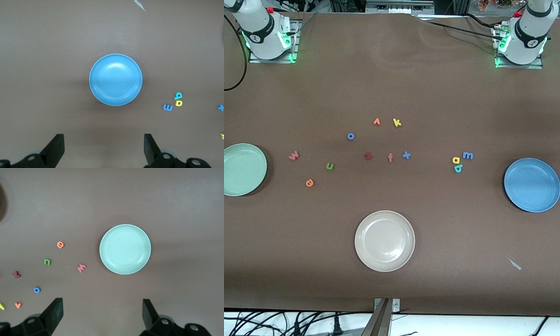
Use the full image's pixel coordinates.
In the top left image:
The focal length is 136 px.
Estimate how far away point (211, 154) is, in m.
0.599
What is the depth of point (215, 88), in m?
0.536
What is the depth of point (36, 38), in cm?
49.7
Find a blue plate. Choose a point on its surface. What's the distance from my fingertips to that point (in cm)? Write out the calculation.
Where the fingertips would meet: pixel (104, 136), depth ≈ 16.4 cm
Blue plate: pixel (116, 79), depth ≈ 52.2 cm
Forward = object depth - fingertip depth = 52.2 - 16.4 = 35.8 cm
Right of the fingertips ≈ 2.2 cm
Down from the fingertips ≈ -8.5 cm
Distance = sqrt(forward^2 + right^2 + down^2) = sqrt(35.8^2 + 2.2^2 + (-8.5)^2) = 36.9 cm
